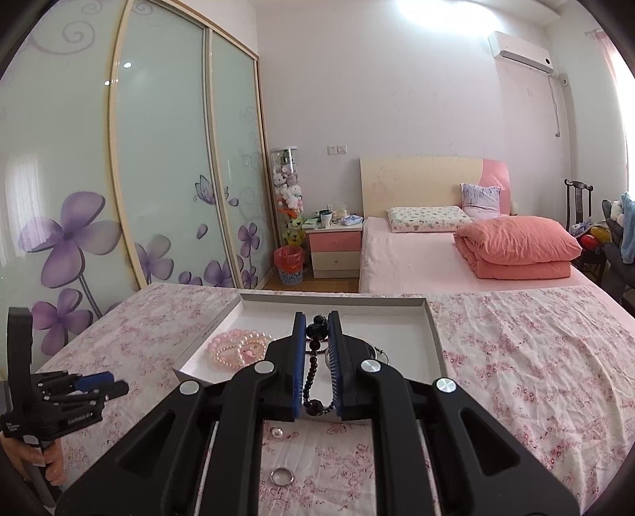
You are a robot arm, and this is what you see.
Locate the tray with one point.
=> (430, 331)
Give the pixel coordinates of a bed.
=> (436, 258)
Where in the image can you see a nightstand?
=> (335, 247)
Give the depth of the surface at (280, 128) relative to the camera. I need it in m. A rough figure will do. Reply in plain English.
=> From the lens, the surface at (280, 128) is about 2.1m away.
How far back from the lens is the surface at (291, 260) in m? A rough figure will do. Reply in plain English.
=> The surface at (291, 260) lies at roughly 2.0m from the camera.
